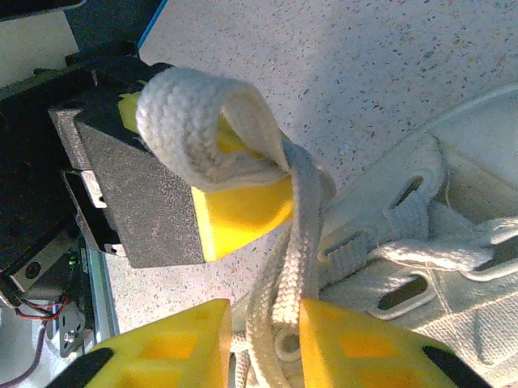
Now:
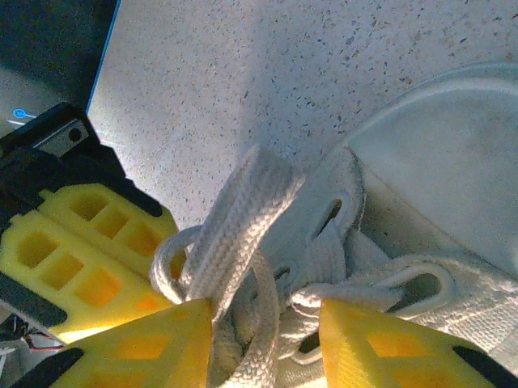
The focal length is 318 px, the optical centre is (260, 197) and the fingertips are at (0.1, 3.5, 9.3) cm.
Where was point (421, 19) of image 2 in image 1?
[509, 43]
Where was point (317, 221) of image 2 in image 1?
[395, 194]
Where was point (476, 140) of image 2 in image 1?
out of view
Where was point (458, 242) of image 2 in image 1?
out of view
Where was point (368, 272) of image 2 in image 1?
[458, 232]
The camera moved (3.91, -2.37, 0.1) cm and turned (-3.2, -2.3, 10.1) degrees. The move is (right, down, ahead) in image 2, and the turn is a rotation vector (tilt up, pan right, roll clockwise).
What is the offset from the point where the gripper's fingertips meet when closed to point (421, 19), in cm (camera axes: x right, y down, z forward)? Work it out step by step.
Match in image 1: (509, 43)
Lens distortion: small
Without the rotation = (509, 43) rotated by (3.2, 2.3, -10.1) degrees = (504, -31)
Parallax in x = 504 - 421 = 83 px
Pixels from centre = 504 - 260 = 244 px
Depth = (focal length * move right - pixels from centre * move ahead) / parallax = (318 * 3.91 - 244 * 0.1) / 83 = (1243.38 - 24.4) / 83 = 1218.98 / 83 = 14.7 cm
Right of the camera ~ 7.6 cm
Down from the camera ~ -8.3 cm
Offset = (right, down, depth) - fingertips = (7.6, -8.3, 14.7) - (0.1, 3.5, 9.3) = (7.5, -11.8, 5.4) cm
Would closing now pinch that exact spot? no
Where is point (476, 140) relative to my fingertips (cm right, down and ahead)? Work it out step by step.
Match in image 1: out of view, so can't triangulate
Estimated depth ~ 8.0 cm
Right of the camera = (x - centre x) * depth / focal length = (476 - 260) * 8.0 / 318 = 5.4 cm
Down from the camera = (y - centre y) * depth / focal length = (140 - 197) * 8.0 / 318 = -1.4 cm
Offset = (right, down, depth) - fingertips = (5.4, -1.4, 8.0) - (0.1, 3.5, 9.3) = (5.3, -4.9, -1.3) cm
Would closing now pinch that exact spot? no
